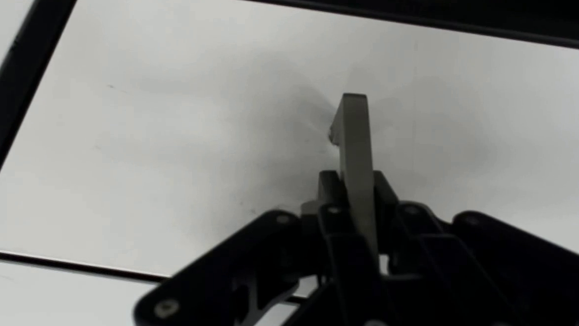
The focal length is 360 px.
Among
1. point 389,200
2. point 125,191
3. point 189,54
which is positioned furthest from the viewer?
point 189,54

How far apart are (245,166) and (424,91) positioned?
0.128 metres

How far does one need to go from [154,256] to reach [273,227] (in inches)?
4.09

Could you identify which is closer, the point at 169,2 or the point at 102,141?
the point at 102,141

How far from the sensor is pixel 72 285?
0.184m

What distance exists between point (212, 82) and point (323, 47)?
7.9 centimetres

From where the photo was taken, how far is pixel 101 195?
0.659ft

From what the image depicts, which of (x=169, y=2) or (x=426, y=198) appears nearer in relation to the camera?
(x=426, y=198)

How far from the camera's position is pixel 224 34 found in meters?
0.246

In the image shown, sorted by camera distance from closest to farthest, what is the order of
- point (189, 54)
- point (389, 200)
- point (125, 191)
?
point (389, 200) < point (125, 191) < point (189, 54)

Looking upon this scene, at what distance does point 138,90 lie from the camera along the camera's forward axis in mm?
227

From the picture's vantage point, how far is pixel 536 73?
0.826 ft

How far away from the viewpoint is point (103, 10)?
248 millimetres

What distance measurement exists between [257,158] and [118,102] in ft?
0.306

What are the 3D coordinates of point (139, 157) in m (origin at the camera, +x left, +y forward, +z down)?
(0.087, 0.211, -0.003)

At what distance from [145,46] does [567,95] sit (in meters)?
0.285

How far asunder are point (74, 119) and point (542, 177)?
286 millimetres

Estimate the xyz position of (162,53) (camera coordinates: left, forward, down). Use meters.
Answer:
(0.083, 0.238, -0.072)

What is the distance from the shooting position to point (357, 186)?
0.150m

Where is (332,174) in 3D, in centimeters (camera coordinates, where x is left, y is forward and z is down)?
(-1.9, 16.2, 0.5)

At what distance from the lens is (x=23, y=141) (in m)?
0.210

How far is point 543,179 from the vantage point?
22.3cm

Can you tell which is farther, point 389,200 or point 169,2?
point 169,2
